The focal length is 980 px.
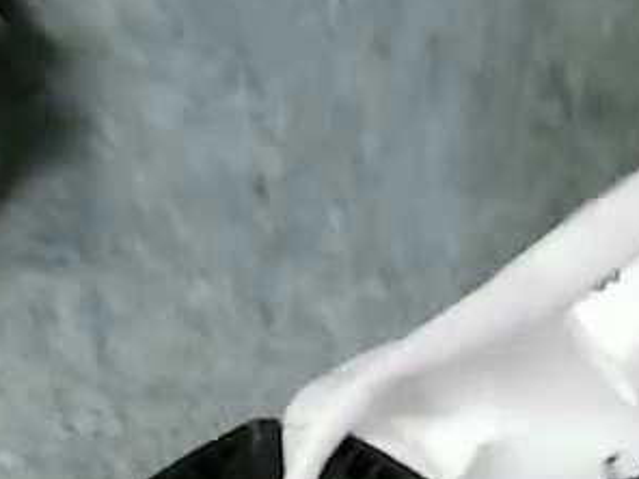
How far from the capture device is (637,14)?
7.75 inches

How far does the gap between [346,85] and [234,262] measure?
0.045 m

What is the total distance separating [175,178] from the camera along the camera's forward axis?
209 millimetres

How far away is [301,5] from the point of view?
199 millimetres

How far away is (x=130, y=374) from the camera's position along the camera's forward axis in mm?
221

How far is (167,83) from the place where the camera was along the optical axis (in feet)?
0.669

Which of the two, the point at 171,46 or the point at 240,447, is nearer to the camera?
the point at 240,447

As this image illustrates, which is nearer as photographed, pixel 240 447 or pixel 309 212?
pixel 240 447

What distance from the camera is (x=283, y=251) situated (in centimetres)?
21.2

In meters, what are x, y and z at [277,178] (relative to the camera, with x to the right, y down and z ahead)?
(-0.009, -0.013, 0.208)

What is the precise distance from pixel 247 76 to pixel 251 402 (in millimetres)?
73

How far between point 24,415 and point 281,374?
0.061 m

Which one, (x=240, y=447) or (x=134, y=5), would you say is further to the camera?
(x=134, y=5)

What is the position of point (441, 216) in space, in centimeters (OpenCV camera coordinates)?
(2.6, -0.5, 20.9)

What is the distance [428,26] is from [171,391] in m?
0.098

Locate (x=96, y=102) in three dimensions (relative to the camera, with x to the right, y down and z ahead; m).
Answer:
(-0.046, -0.028, 0.206)

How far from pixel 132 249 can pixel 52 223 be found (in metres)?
0.018

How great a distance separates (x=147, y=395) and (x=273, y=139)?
66 millimetres

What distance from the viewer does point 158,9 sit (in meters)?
0.200

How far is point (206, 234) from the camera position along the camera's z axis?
21.2 centimetres

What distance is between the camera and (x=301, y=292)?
214 mm
